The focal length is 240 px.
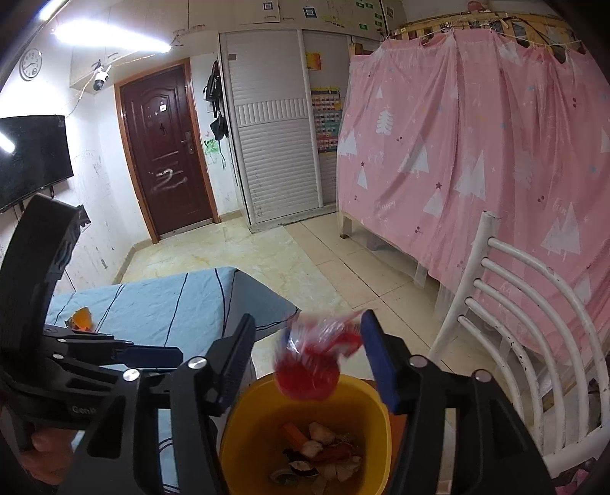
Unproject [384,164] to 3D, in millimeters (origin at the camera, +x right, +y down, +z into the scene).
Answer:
(474, -577, 1284)

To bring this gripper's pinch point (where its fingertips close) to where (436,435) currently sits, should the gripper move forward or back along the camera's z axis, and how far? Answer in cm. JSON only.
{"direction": "back", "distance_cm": 8.5}

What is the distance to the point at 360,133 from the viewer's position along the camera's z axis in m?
1.391

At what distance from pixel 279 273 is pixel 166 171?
1816 mm

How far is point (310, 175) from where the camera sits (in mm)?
2198

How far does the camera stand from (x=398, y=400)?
0.065 metres

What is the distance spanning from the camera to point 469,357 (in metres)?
0.860

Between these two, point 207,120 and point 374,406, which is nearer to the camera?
point 374,406

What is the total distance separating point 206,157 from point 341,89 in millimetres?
1601

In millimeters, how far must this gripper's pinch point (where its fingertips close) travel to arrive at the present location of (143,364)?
137

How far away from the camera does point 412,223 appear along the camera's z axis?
1.188 meters

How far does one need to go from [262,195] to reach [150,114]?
1645 mm

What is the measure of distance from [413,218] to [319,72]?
68.93 inches

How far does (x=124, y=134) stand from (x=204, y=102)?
95.6cm

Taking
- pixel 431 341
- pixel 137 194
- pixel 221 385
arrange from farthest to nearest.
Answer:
pixel 137 194 > pixel 431 341 > pixel 221 385

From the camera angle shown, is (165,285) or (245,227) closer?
(165,285)

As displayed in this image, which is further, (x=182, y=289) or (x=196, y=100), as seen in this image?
(x=196, y=100)

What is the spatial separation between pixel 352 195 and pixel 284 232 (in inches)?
31.78

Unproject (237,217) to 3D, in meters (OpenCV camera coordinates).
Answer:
(-0.806, -0.497, 2.653)

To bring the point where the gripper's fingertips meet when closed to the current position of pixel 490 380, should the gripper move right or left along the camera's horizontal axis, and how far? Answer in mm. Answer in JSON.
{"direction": "right", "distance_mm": 68}

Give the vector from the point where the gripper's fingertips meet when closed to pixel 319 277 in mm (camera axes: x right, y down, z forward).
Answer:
(86, 81, 1437)

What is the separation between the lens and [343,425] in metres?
0.356

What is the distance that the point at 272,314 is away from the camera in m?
0.475

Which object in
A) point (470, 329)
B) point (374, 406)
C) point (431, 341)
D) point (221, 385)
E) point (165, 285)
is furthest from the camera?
point (431, 341)

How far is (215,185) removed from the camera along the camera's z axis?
243.2 centimetres

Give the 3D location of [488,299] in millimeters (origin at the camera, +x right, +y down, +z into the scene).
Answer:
(787, 169, 774)

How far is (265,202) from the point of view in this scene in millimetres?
2159
